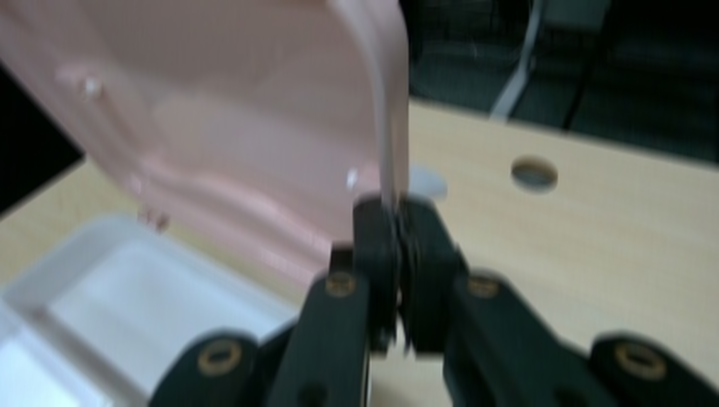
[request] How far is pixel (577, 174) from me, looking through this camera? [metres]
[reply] approx. 0.405 meters
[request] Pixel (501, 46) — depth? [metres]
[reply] approx. 1.838 meters
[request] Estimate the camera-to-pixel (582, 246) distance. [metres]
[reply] approx. 0.343 meters
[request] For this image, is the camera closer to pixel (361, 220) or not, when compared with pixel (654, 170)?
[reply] yes
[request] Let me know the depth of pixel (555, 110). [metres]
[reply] approx. 1.479 meters
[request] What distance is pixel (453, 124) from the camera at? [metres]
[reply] approx. 0.482 meters
